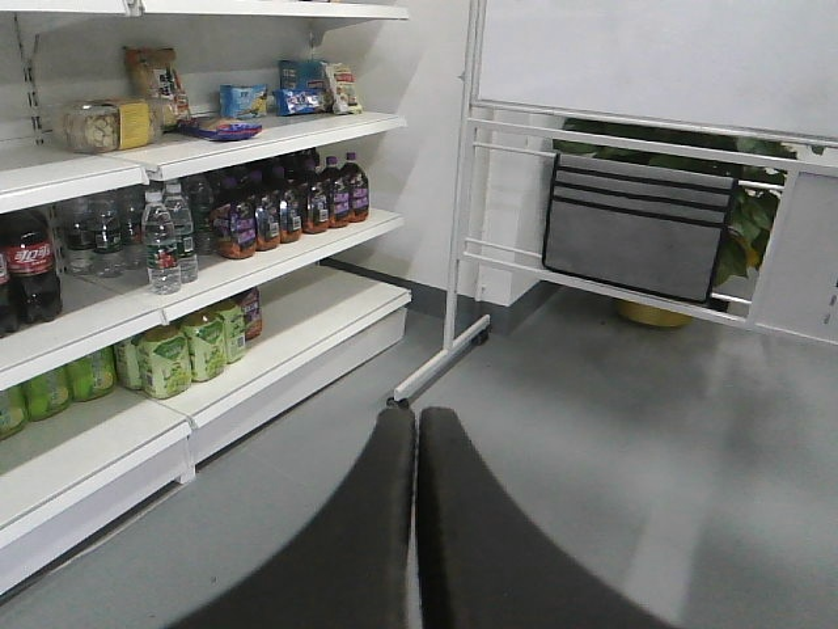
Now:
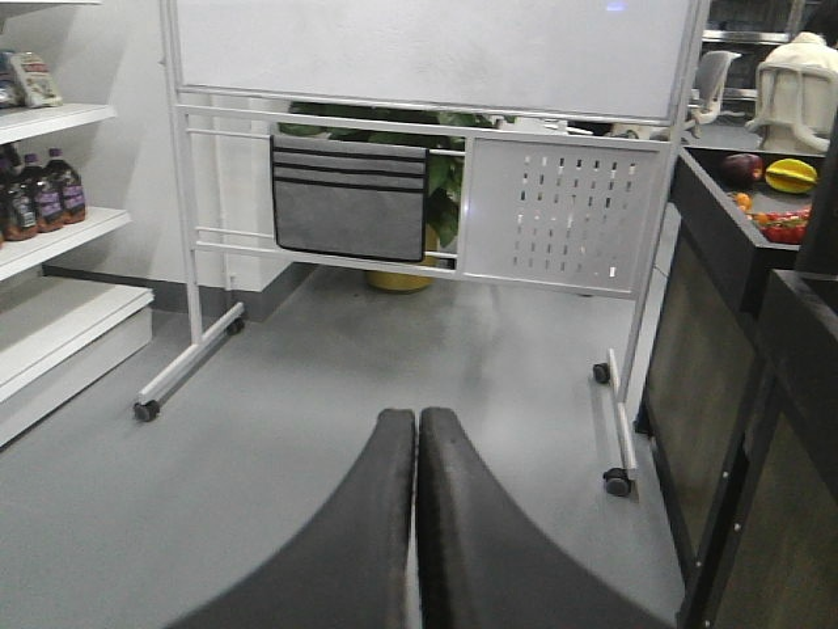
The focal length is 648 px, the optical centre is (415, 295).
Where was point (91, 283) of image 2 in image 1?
[359, 278]
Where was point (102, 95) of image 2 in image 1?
[394, 105]
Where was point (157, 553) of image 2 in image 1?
hidden
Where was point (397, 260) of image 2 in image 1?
[675, 297]
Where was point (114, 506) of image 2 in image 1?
hidden
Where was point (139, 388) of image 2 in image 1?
[393, 384]
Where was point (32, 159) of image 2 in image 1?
[332, 161]
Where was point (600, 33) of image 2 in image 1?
out of view
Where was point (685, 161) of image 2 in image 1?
out of view
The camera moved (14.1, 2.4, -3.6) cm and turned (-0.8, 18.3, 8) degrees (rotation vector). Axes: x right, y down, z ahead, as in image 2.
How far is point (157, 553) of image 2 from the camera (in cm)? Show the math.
In image 1: hidden, so can't triangulate
Depth by eye ≈ 131.7 cm
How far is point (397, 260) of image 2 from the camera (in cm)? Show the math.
In image 1: (675, 297)
Lens distortion: small
With the camera's turn undone = (675, 297) rotated by (0.8, -18.3, -8) degrees = (453, 268)
Disparity in x = 453 - 397 = 56 px
Pixels from centre = 453 - 415 = 38 px
Depth = (focal length * move right - pixels from centre * move ahead) / disparity = (648 * 14.1 - 38 * (-3.6)) / 56 = (9136.8 - (-136.8)) / 56 = 9273.6 / 56 = 165.6 cm
